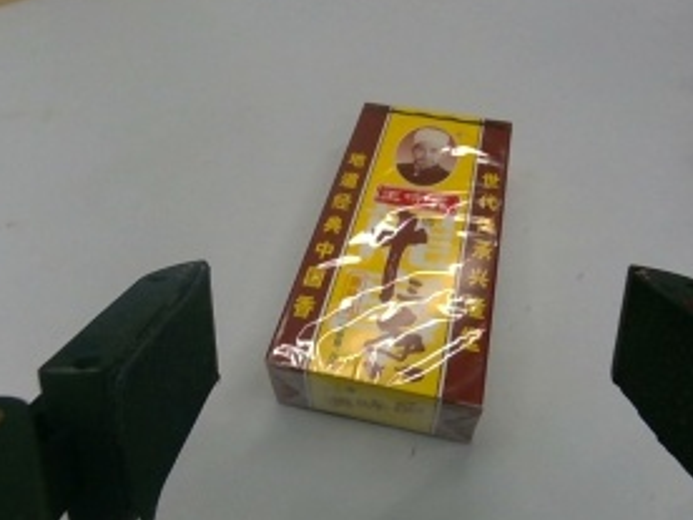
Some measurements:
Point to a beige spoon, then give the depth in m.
This image doesn't seem to have a beige spoon in it.
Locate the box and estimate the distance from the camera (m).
(395, 270), 0.163 m
